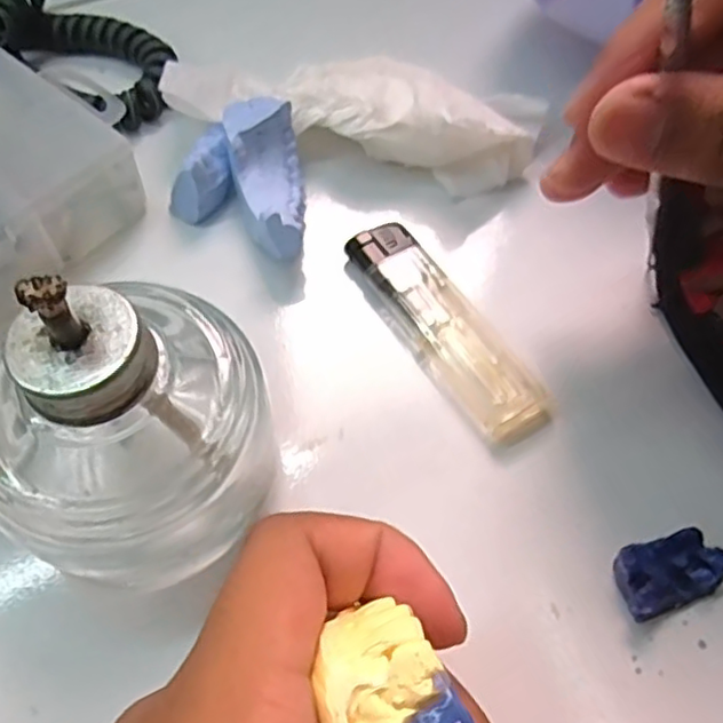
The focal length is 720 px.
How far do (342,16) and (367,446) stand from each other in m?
0.227

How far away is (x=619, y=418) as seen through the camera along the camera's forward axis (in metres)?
0.225

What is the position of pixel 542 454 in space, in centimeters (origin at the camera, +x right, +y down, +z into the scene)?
(5.4, 2.8, 21.5)

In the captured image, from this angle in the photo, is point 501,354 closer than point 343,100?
Yes

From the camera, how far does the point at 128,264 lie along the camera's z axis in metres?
0.245

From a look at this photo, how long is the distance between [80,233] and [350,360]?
10.2 centimetres

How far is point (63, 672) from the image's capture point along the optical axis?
0.184 meters

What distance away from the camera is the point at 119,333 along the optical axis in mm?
154

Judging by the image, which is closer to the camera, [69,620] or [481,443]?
[69,620]

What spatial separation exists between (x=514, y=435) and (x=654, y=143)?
0.302 ft

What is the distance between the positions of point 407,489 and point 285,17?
24.0 centimetres

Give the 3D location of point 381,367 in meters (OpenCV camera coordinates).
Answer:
(0.006, 0.002, 0.228)

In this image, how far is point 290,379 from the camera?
0.225 meters

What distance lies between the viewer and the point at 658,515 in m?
0.206

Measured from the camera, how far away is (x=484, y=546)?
0.203 metres

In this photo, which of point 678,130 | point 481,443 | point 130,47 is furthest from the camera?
point 130,47

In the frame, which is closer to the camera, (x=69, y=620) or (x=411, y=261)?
(x=69, y=620)

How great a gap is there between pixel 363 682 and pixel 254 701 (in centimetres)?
1.9

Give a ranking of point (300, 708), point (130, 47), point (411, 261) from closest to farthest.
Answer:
point (300, 708) < point (411, 261) < point (130, 47)

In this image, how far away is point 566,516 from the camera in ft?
0.676

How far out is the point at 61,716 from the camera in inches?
7.05

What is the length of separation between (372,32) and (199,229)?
0.509 ft

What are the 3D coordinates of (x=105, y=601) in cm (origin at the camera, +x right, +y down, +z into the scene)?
(-6.8, 6.3, 19.1)
